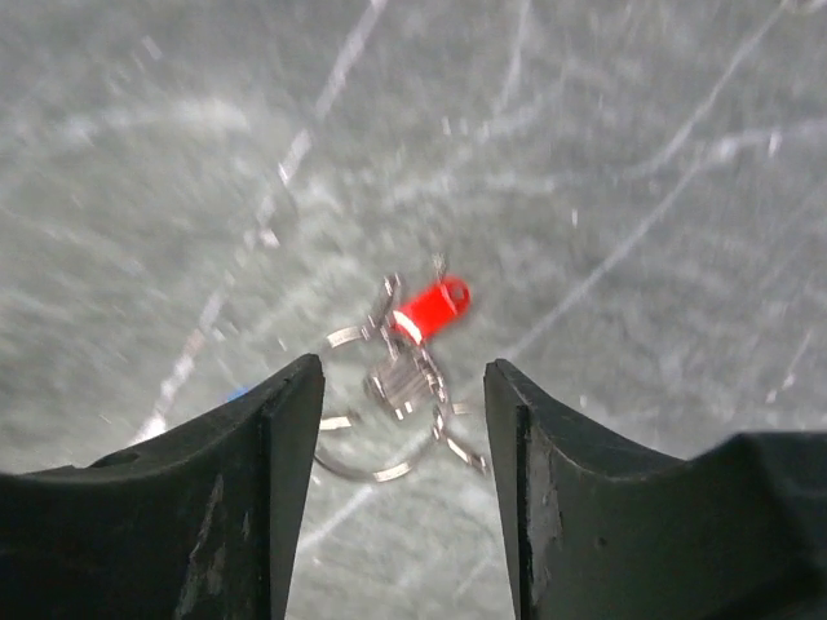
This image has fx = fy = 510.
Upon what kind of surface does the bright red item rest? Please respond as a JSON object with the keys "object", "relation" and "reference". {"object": "bright red item", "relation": "on", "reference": "grey surface with pale veins"}
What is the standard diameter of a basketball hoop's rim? The standard inner diameter of a basketball hoop's rim is 18 inches, or approximately 46 centimetres.
How far ahead, along the approach direction, is the red-headed key at pixel (433, 310) from the gripper fingers in inches? Just the number. 3.7
Does the hand's line of travel pass the red-headed key at pixel (433, 310) at a distance of 1 inch or less? Yes or no? no
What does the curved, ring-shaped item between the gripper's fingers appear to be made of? It appears to be made of metal.
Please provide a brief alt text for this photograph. Gripper above a metal ring and small pieces
